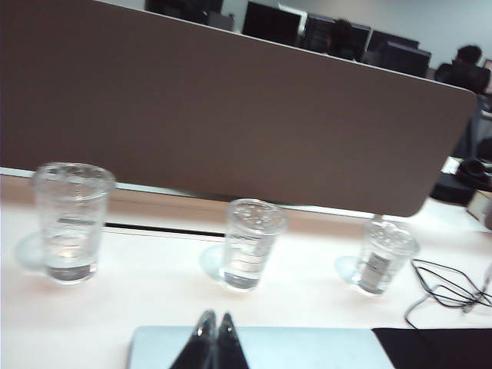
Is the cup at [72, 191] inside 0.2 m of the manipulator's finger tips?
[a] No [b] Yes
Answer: a
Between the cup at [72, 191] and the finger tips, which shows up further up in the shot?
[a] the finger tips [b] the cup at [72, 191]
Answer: b
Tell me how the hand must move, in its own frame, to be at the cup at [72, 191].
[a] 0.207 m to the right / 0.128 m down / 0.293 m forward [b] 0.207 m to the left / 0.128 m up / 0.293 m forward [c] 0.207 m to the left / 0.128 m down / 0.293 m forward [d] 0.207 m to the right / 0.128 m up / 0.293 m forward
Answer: c
